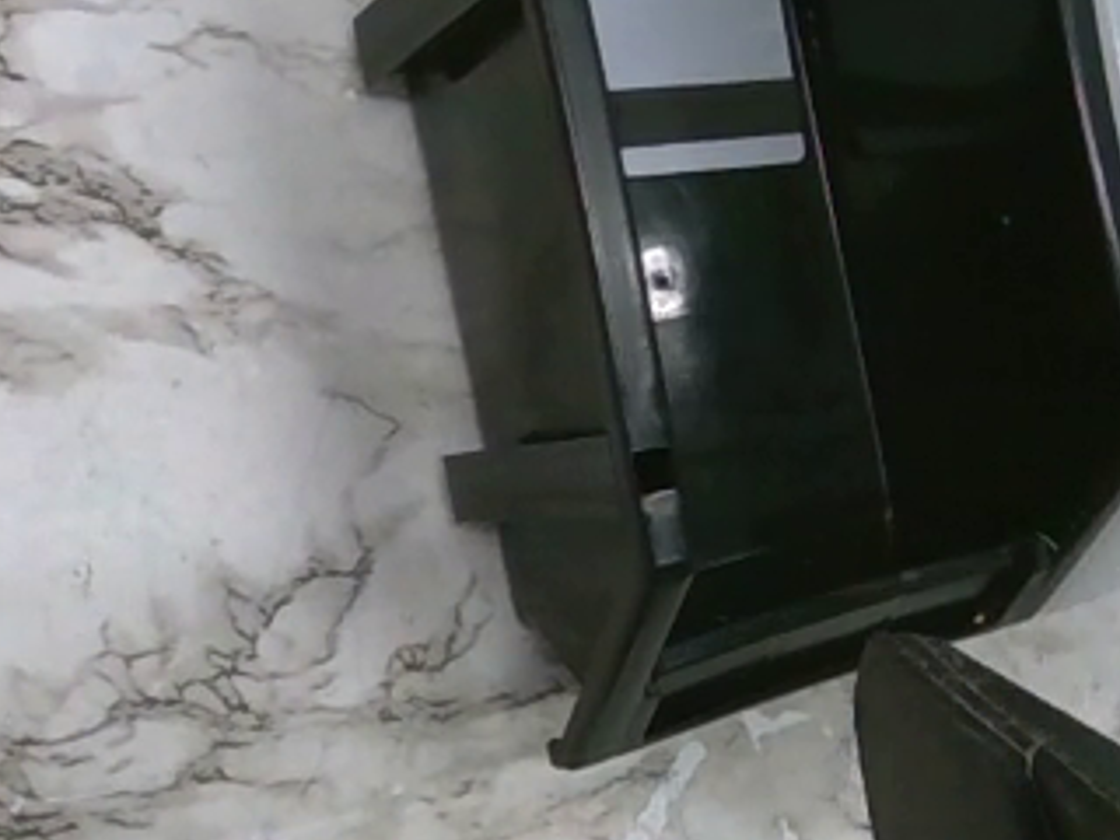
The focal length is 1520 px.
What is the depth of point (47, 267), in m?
0.282
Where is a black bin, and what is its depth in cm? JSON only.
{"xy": [729, 22], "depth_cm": 34.5}
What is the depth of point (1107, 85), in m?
0.285
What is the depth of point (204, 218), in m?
0.295
